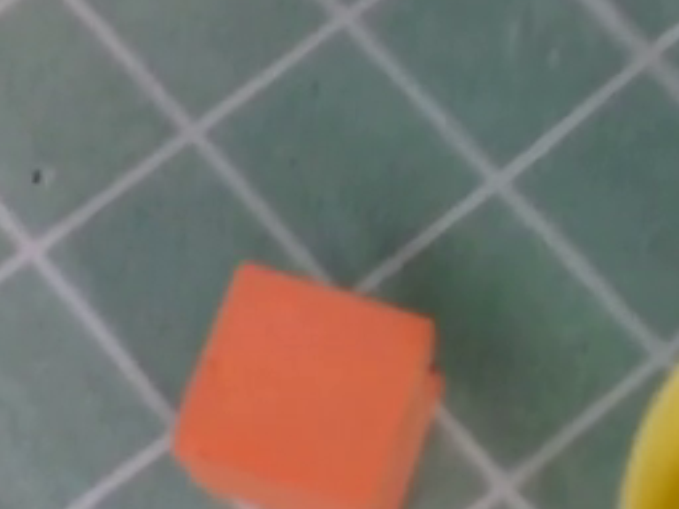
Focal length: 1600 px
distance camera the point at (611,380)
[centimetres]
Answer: approx. 30.7 centimetres
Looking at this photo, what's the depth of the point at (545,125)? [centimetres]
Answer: approx. 32.9 centimetres
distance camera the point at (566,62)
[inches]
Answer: approx. 13.2 inches
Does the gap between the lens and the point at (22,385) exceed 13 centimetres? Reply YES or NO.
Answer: YES
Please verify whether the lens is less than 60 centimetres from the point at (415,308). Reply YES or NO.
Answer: YES
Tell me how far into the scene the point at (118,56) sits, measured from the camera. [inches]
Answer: approx. 13.5 inches
